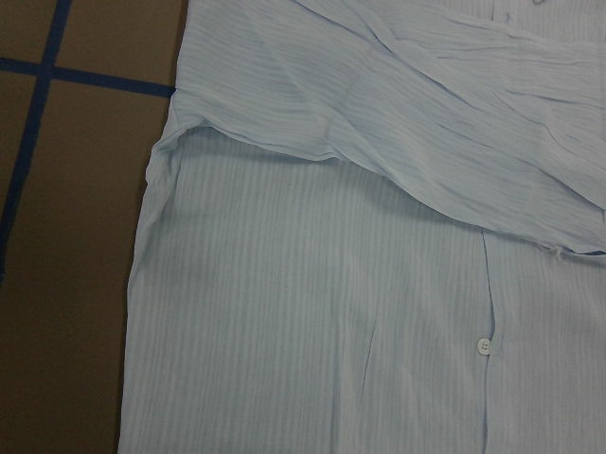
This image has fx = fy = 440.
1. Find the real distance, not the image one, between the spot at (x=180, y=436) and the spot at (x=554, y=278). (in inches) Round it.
12 in
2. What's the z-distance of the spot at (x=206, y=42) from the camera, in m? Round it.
0.34 m
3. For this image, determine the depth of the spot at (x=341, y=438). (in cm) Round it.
30 cm
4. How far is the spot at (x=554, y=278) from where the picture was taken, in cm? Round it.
36 cm
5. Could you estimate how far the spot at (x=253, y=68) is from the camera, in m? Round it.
0.34 m
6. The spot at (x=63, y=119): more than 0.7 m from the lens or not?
no
